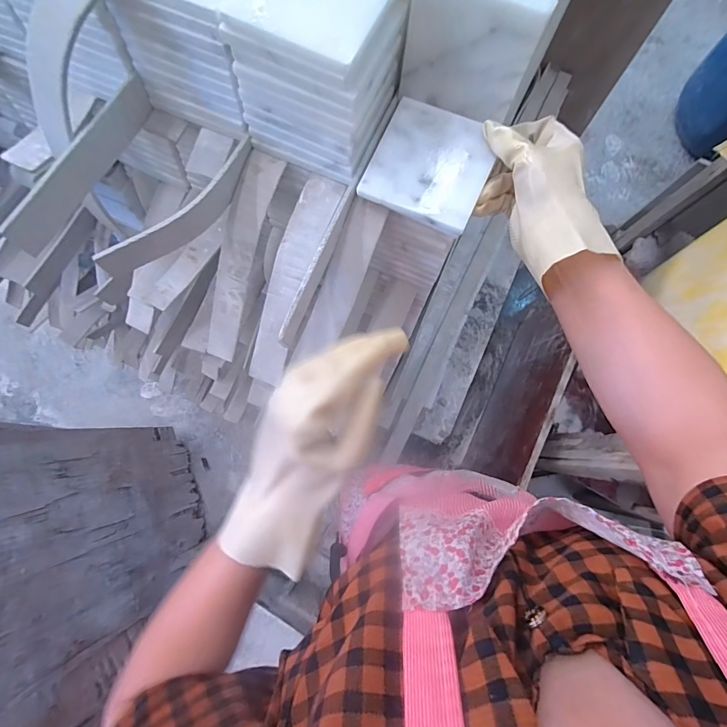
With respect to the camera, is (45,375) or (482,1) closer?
(482,1)

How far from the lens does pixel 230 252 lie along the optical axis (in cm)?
37.5

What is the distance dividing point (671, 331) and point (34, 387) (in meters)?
1.784

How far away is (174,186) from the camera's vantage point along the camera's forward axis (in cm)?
47.0

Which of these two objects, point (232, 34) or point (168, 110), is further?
point (168, 110)

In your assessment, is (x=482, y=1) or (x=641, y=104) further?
(x=641, y=104)

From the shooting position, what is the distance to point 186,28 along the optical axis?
0.906 feet

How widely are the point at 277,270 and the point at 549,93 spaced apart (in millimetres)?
1081

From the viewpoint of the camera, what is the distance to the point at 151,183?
0.481 meters

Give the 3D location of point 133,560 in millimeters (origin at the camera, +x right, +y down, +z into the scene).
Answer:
(-550, 472, 887)

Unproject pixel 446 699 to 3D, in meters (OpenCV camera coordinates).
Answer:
(0.035, 0.140, 0.155)

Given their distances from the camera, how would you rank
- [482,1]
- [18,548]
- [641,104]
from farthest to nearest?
[641,104] → [18,548] → [482,1]

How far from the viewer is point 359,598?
214 mm

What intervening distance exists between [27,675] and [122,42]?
2.982ft

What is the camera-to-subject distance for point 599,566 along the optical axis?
0.672ft

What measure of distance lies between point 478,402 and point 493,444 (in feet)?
0.820

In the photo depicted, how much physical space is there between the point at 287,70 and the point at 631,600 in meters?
0.384

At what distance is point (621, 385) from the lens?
279mm

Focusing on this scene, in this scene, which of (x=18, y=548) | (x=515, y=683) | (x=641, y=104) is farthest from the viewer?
(x=641, y=104)

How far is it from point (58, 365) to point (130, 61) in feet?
4.509

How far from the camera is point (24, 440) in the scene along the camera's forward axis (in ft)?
2.481

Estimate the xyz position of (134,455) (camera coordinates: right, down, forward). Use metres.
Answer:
(-0.628, 0.253, 1.015)

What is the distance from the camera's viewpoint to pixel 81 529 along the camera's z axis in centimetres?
79.4
